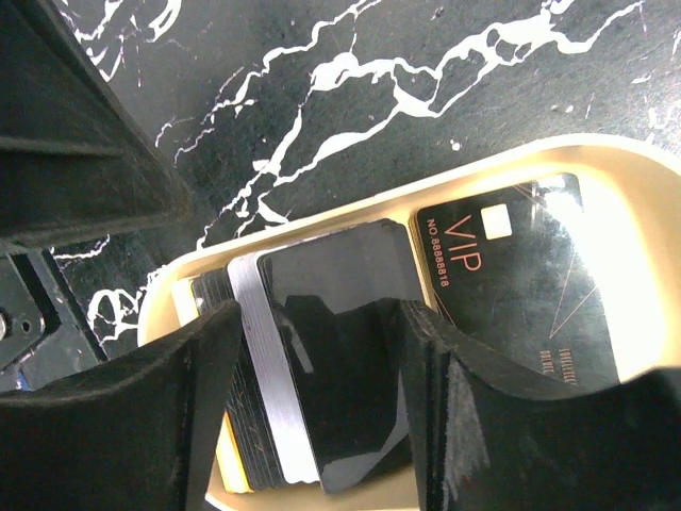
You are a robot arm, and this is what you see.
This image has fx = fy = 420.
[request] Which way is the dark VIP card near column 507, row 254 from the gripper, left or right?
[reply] right
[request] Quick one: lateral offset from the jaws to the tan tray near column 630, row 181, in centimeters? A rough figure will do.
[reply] right by 10
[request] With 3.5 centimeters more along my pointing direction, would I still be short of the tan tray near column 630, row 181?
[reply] no
